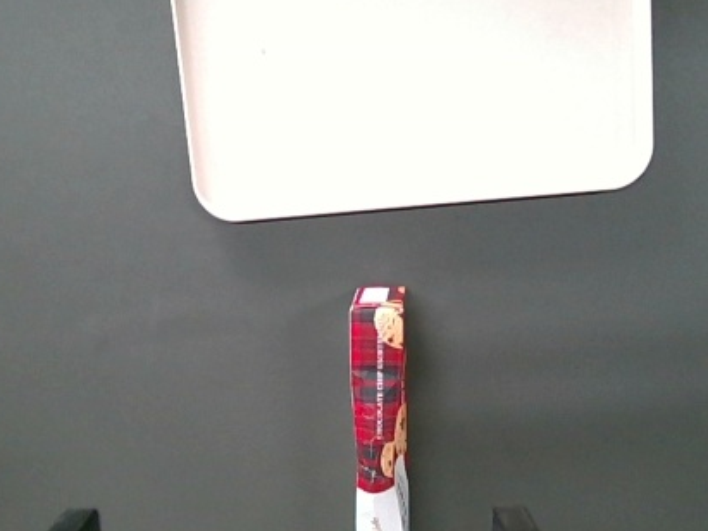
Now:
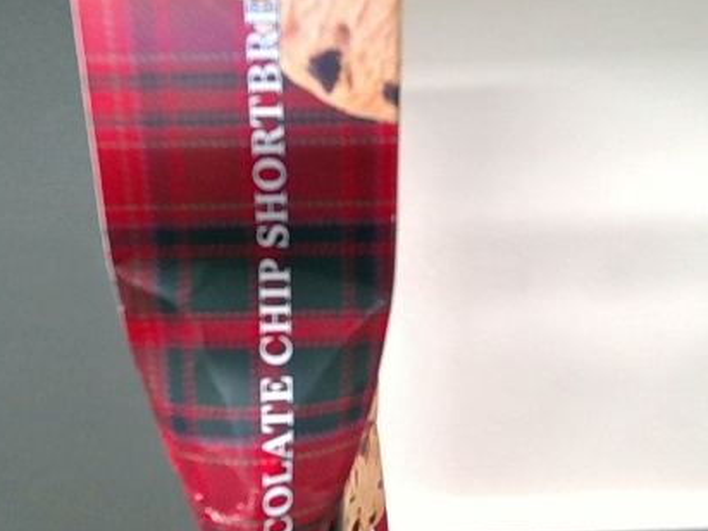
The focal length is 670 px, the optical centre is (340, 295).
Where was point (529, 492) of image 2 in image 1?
[379, 189]
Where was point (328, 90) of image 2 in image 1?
out of view
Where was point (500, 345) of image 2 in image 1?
[356, 97]
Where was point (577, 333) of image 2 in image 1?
[400, 87]
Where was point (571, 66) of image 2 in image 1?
out of view
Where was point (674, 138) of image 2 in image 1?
out of view
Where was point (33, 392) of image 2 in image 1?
[76, 140]
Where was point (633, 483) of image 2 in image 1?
[439, 181]
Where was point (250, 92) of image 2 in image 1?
out of view
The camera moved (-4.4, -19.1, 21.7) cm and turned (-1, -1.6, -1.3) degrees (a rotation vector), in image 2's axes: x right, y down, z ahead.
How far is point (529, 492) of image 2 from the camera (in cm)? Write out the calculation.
Match in image 1: (379, 189)
Lens distortion: small
With the camera's turn undone = (379, 189) rotated by (1, 1.6, 1.3) degrees = (400, 178)
Shift in y = 178 − 492 = -314 px
Pixels from centre = 178 − 295 = -117 px
Depth = (focal length × move down − pixels from centre × move ahead) / shift = (670 × (-19.1) − (-117) × 21.7) / (-314) = (-12797 − (-2538.9)) / (-314) = -10258.1 / (-314) = 32.7 cm
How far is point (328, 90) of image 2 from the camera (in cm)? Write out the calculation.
Match in image 1: out of view, so can't triangulate
Depth by eye ≈ 6.9 cm
